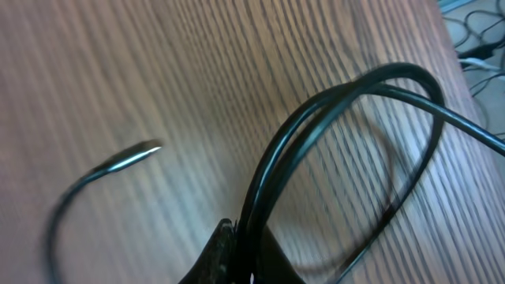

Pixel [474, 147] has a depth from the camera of 150 millimetres.
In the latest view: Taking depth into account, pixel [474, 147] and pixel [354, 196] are 76 millimetres apart.
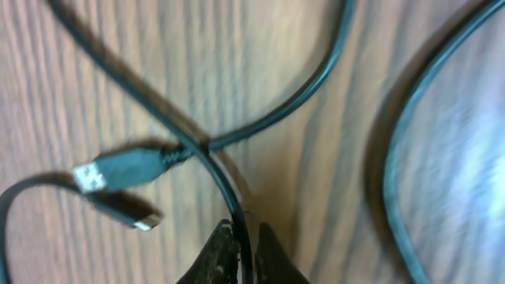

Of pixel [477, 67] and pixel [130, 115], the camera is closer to pixel [477, 67].
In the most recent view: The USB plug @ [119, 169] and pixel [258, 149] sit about 60 millimetres from each other.
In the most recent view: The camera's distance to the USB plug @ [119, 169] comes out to 107 millimetres.
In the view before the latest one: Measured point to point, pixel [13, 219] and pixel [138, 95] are 114 millimetres apart.
